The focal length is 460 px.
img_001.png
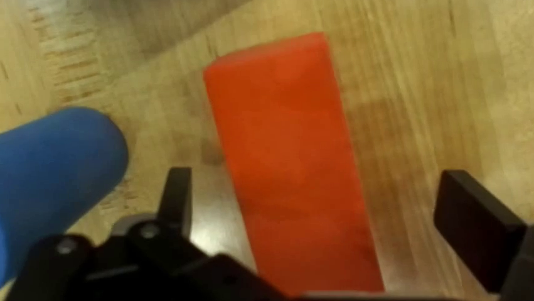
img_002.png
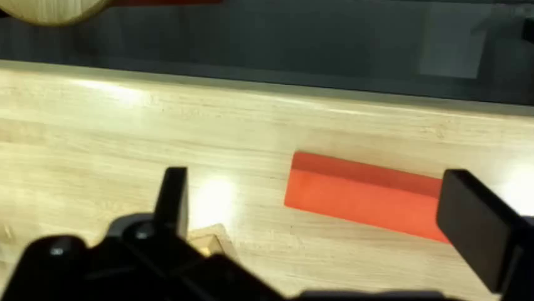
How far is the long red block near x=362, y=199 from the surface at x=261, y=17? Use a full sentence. The distance of the long red block near x=362, y=199 from the surface at x=261, y=17 is about 1128 millimeters.
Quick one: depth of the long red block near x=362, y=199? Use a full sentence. From the look of it, the long red block near x=362, y=199 is 372 millimeters from the camera.
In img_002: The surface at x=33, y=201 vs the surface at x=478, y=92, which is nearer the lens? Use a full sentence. Of the surface at x=33, y=201 and the surface at x=478, y=92, the shallower in depth is the surface at x=33, y=201.
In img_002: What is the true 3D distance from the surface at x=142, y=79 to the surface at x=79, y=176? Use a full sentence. Measured point to point, the surface at x=142, y=79 and the surface at x=79, y=176 are 132 millimeters apart.
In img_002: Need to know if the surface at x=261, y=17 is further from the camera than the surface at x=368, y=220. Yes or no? Yes
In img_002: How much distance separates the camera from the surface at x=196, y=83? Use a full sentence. Relative to the camera, the surface at x=196, y=83 sits at a depth of 419 millimeters.
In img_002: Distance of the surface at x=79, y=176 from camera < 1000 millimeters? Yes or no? Yes
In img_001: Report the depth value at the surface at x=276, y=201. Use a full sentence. The image puts the surface at x=276, y=201 at a depth of 138 millimeters.
